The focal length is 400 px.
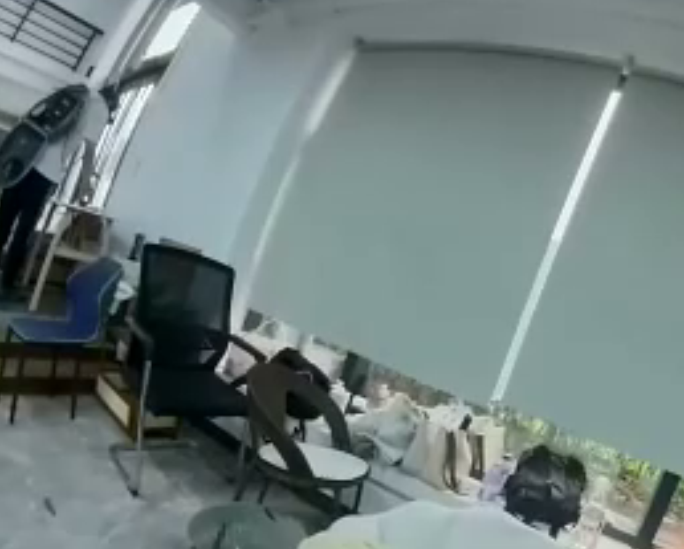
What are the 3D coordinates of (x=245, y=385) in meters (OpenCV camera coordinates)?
(-0.489, 0.509, 2.075)

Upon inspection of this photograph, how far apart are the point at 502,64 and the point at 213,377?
2.098 m

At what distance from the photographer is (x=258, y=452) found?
4.717 feet

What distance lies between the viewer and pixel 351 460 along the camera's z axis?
1510mm

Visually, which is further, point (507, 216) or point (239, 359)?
point (239, 359)

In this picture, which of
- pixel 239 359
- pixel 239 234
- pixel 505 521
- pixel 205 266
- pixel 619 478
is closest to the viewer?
pixel 505 521

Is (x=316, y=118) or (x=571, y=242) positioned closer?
(x=571, y=242)

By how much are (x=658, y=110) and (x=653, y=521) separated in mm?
1853

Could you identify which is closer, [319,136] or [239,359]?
[239,359]

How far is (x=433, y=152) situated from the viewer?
2142 millimetres

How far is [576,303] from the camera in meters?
1.455

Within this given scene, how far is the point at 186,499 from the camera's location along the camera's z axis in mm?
1677

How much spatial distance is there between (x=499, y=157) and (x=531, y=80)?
469 millimetres

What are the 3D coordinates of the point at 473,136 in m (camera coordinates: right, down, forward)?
(0.585, -0.707, 2.026)

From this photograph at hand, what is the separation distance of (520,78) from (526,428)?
1.790m

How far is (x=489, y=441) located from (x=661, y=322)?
35.54 inches

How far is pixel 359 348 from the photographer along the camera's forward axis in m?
2.074

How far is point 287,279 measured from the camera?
253.9 centimetres

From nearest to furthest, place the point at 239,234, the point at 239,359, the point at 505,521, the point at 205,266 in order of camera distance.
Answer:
the point at 505,521 < the point at 205,266 < the point at 239,359 < the point at 239,234

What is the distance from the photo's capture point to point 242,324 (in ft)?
9.085

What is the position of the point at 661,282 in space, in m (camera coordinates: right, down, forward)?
(1.188, -0.058, 1.260)

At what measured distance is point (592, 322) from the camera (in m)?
1.388

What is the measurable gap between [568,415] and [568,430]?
67mm
